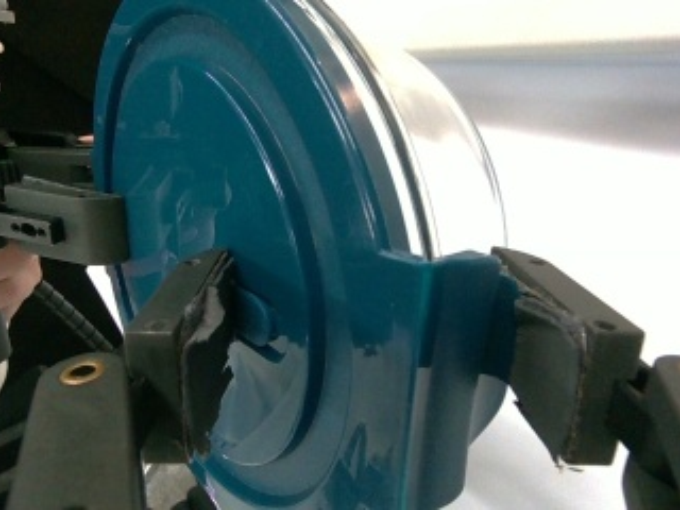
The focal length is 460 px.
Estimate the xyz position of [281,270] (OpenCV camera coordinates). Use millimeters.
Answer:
(-11, 3, 82)

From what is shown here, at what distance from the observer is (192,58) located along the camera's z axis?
0.10 metres

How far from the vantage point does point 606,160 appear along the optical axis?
0.20 metres

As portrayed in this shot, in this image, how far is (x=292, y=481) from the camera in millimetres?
94

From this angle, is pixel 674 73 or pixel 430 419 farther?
pixel 674 73

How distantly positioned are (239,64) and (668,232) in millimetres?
170

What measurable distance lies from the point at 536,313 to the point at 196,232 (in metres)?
0.08

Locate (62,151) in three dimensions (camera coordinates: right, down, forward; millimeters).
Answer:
(-124, -46, 199)

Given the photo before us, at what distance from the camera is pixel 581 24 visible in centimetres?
22.8

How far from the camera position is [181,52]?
100mm

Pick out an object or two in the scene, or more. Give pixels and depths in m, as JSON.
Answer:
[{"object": "glossy blue plastic lid", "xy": [270, 226], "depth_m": 0.083}]

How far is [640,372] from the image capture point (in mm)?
70

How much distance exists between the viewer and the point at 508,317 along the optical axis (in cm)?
8.2

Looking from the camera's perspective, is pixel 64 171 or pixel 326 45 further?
pixel 64 171

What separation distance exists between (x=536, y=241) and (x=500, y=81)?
4.23 inches

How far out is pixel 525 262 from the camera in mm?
90

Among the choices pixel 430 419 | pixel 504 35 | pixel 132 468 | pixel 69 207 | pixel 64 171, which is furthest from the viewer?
pixel 504 35

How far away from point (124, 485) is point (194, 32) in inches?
3.41
